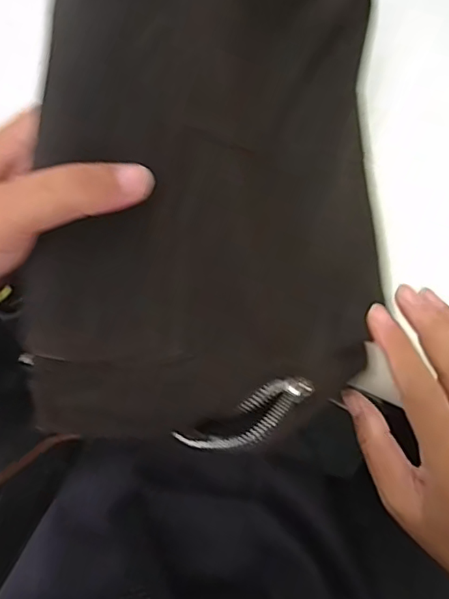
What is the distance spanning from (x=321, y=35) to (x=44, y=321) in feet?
0.76

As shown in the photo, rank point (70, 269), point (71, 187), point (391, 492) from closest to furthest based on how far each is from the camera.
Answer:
point (71, 187) → point (70, 269) → point (391, 492)

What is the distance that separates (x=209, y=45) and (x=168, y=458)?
1.151 ft

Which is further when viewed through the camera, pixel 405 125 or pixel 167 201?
pixel 405 125

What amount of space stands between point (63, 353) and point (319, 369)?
0.465ft

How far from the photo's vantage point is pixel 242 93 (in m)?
0.26

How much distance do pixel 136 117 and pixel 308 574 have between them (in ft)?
1.39

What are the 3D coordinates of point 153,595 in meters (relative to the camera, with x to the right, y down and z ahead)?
(-0.060, 0.226, 0.446)

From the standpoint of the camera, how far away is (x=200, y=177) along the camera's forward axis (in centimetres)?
25.1

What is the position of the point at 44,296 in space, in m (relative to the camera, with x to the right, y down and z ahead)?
(-0.082, -0.003, 0.235)

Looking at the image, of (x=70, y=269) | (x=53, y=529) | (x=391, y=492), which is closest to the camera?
(x=70, y=269)

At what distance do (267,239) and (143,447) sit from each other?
262mm

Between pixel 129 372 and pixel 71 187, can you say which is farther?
pixel 129 372

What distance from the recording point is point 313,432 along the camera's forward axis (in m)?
0.56

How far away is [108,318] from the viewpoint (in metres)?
0.25

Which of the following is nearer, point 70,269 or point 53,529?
point 70,269

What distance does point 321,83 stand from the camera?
318mm

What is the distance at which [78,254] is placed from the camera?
236 mm

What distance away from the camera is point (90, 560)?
462 millimetres

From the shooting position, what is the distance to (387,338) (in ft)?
1.00

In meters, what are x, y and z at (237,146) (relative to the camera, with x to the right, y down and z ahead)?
(0.005, -0.080, 0.265)

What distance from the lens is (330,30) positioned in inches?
12.32

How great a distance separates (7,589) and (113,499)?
4.72 inches
